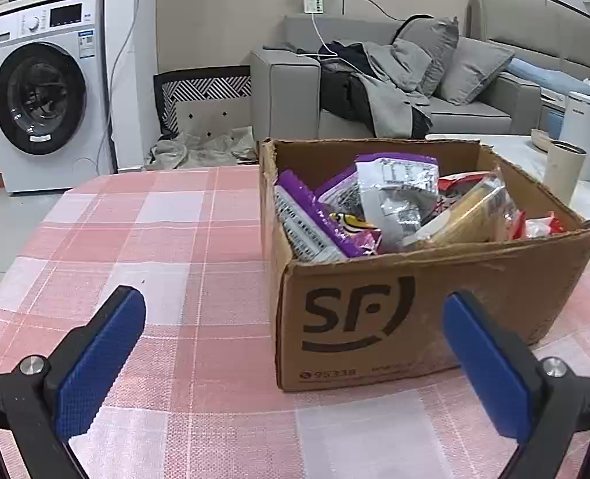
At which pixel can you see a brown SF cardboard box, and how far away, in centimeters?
[478,281], 18.9 centimeters

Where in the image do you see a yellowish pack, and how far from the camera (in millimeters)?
(469, 209), 204 millimeters

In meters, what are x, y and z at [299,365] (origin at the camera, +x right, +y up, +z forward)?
(0.003, -0.080, 0.214)

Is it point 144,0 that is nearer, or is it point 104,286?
point 104,286

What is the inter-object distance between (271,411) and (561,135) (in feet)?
4.090

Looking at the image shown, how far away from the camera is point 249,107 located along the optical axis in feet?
7.343

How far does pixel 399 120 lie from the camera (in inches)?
55.48

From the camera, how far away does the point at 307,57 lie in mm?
1485

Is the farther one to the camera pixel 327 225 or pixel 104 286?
pixel 104 286

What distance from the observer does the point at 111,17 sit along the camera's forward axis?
1224mm

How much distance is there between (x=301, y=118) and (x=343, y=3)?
4.161 ft

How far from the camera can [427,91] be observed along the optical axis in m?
1.798

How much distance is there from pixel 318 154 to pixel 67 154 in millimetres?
1704

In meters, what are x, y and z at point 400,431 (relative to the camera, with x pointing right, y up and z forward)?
(0.071, -0.135, 0.214)

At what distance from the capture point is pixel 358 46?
1743 millimetres

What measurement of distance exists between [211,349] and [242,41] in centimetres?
223.7

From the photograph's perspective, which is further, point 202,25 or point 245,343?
point 202,25

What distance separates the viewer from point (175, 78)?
201.0 cm

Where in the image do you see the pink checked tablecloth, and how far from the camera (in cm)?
(188, 264), 36.1 cm

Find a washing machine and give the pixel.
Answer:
[43, 95]

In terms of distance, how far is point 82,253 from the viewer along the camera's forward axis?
35.8 centimetres
